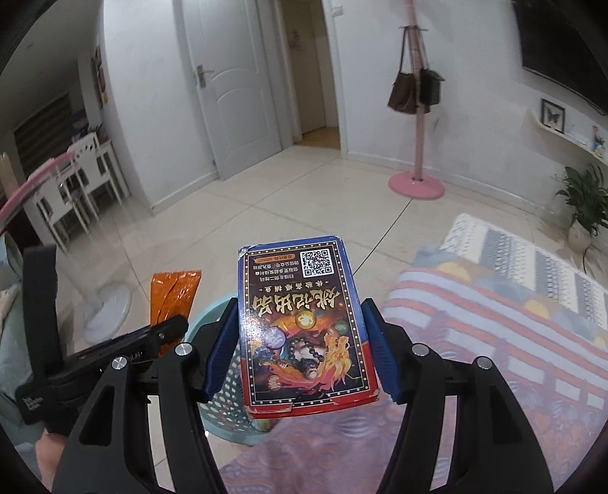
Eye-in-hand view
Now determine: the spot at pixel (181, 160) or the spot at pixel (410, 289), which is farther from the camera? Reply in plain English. The spot at pixel (181, 160) lies farther out.
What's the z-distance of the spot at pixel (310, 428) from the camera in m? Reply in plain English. Roughly 0.17m from the viewpoint.
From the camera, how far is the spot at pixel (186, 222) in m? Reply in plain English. It's 1.35m away.
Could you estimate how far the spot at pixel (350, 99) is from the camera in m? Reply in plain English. About 1.47m from the camera.
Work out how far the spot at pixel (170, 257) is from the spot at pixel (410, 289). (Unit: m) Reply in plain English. The distance is about 1.16m.
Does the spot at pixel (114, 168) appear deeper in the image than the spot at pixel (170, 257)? yes
